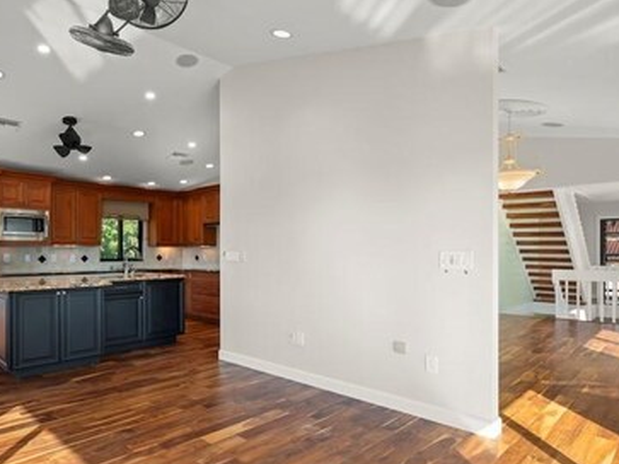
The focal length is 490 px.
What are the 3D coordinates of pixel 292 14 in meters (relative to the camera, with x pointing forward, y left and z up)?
(3.57, 0.14, 1.57)

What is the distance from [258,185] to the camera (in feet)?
16.2

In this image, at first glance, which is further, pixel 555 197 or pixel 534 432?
pixel 555 197

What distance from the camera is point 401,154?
391cm

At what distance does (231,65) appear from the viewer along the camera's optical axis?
4.90 m

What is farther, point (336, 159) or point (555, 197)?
point (555, 197)

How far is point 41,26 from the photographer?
3919 millimetres

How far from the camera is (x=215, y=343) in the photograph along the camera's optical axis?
6.25m

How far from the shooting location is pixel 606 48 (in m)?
3.72

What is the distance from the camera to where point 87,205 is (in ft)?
26.2

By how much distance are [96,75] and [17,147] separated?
2270 mm

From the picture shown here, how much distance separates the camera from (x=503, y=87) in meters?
4.91

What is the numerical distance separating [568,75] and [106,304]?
5.05m

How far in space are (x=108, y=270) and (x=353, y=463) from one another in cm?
694

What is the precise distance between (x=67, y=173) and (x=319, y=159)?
16.5 ft

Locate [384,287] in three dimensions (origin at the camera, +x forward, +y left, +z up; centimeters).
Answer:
(400, -59, -45)

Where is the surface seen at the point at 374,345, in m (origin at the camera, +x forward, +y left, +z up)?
(4.06, -0.51, -0.94)

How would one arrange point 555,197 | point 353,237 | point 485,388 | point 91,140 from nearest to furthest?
point 485,388, point 353,237, point 91,140, point 555,197

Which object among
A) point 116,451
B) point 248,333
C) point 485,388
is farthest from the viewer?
point 248,333

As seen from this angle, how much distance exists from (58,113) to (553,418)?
5.78 meters

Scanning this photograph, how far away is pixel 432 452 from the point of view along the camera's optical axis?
309cm

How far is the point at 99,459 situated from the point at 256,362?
2.25 m

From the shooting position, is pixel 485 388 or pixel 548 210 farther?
pixel 548 210
